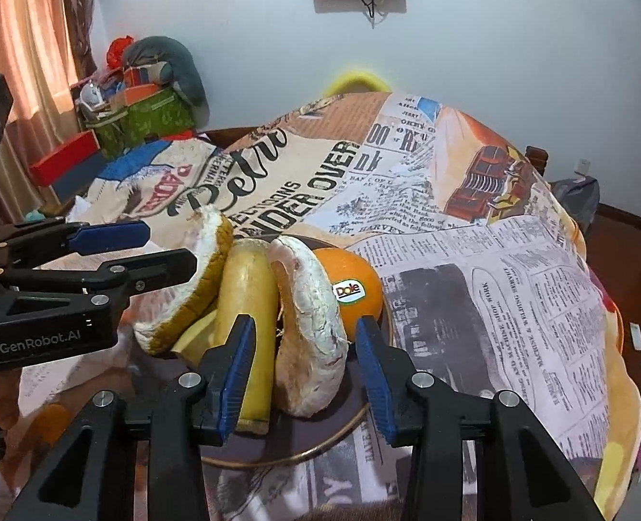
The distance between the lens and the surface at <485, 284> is 22 centimeters.
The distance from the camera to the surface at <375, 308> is 17 centimeters.
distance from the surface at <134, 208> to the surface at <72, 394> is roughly 28 centimeters
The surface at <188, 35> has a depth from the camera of 117 centimeters.
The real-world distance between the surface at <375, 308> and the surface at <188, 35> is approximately 177 centimeters.
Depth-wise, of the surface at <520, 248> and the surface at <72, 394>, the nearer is the surface at <72, 394>.
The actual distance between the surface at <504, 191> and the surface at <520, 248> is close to 12 centimeters.
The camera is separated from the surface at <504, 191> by 34 centimeters.
